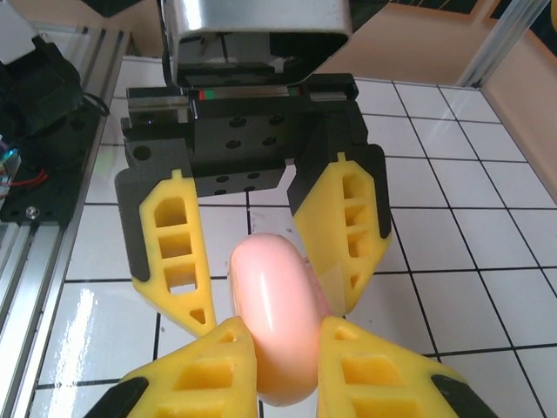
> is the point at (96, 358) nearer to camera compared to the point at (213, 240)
yes
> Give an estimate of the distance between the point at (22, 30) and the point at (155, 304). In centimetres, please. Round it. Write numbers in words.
thirty-three centimetres
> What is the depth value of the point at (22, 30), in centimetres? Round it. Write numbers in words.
thirty-one centimetres
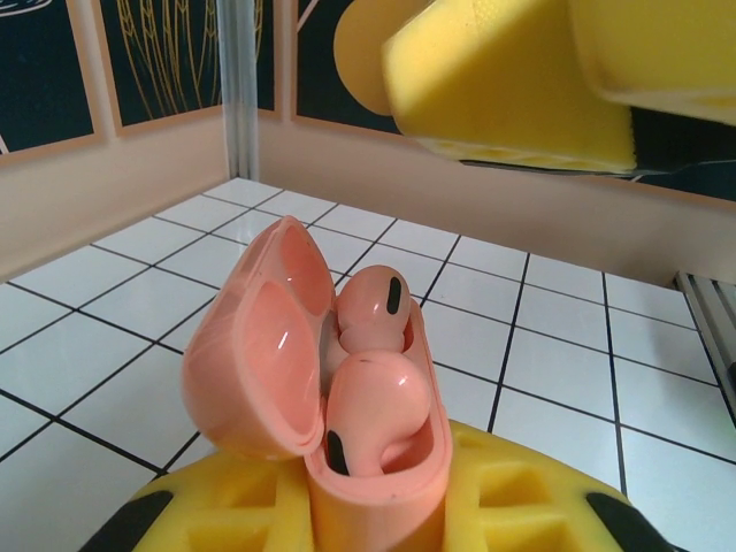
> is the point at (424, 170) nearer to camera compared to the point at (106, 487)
no
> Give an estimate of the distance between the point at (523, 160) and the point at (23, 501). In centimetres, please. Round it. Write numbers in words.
thirty-five centimetres
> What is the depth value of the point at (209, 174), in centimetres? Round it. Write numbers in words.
seventy-nine centimetres
